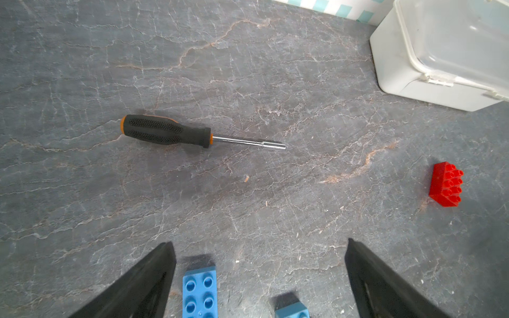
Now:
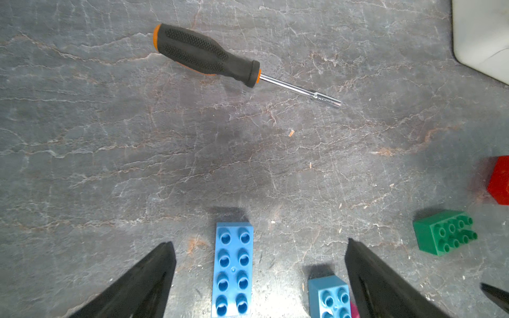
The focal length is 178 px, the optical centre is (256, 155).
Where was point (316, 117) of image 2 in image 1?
[267, 161]
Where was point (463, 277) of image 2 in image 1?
[421, 281]
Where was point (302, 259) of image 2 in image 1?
[267, 291]
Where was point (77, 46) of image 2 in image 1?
[59, 140]
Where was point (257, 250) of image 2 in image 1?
[224, 291]
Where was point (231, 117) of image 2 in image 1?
[193, 175]
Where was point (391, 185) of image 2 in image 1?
[341, 208]
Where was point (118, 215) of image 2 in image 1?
[96, 281]
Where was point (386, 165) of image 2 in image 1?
[334, 191]
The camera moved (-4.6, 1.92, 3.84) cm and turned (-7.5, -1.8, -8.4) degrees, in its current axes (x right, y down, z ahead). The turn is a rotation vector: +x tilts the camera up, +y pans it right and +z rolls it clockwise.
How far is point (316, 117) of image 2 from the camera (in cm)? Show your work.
Match in image 1: (267, 161)
Lens distortion: small
Corrected for the turn = (267, 161) rotated by (7.5, 1.8, 8.4) degrees = (273, 140)
Parallax in x = 273 - 316 = -43 px
Pixels from centre = 273 - 256 = 17 px
Depth = (focal length × move right - pixels from centre × move ahead) / parallax = (178 × (-4.6) - 17 × 3.84) / (-43) = (-818.8 - 65.28) / (-43) = -884.08 / (-43) = 20.6 cm
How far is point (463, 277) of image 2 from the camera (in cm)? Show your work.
Match in image 1: (421, 281)
Lens distortion: small, but non-square pixels can throw off triangulation
Depth ≈ 22.2 cm
